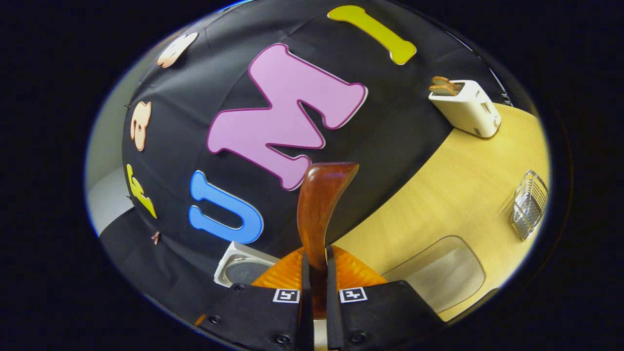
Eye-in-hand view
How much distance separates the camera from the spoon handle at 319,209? 8.8 centimetres
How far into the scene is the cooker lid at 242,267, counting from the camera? 33.8 centimetres
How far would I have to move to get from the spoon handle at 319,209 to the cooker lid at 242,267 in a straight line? 41.4 centimetres
